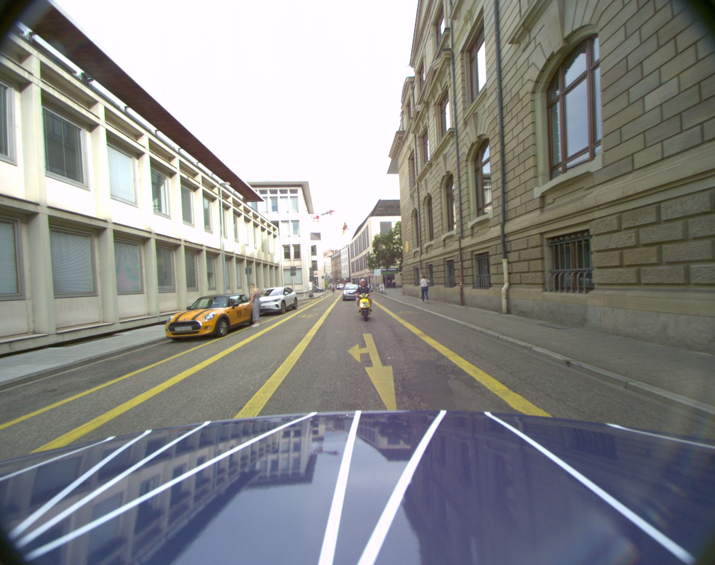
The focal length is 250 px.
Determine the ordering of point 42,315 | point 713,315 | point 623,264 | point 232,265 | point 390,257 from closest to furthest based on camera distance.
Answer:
point 713,315 < point 623,264 < point 42,315 < point 232,265 < point 390,257

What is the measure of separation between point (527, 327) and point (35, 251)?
1438cm

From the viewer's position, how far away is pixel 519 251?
856 centimetres

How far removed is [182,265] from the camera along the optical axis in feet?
42.6

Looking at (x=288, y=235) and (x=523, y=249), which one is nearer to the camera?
(x=523, y=249)

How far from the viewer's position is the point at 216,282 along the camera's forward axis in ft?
55.0

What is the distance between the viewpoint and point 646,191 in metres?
4.81

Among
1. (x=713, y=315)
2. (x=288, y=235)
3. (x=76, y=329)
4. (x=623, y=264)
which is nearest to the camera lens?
(x=713, y=315)

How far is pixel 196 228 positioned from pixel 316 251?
51.8 metres

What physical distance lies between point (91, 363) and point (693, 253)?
12.7 m

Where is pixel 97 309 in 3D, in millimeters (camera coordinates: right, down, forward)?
(-9300, 858, 8946)

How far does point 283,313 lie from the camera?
1434 cm

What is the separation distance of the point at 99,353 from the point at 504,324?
12060 mm

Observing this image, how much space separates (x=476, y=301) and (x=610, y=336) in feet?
19.4

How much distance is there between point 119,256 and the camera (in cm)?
1069

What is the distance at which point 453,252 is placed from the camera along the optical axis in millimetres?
13629

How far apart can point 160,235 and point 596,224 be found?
16.3m

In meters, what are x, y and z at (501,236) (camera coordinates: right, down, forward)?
(5.31, -1.81, 9.32)

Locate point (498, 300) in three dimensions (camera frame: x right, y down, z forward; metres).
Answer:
(5.45, 0.57, 9.80)

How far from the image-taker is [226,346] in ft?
25.0

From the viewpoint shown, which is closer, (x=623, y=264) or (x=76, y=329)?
(x=623, y=264)

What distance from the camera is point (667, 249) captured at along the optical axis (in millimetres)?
4587

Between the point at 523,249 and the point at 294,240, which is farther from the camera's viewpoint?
the point at 294,240
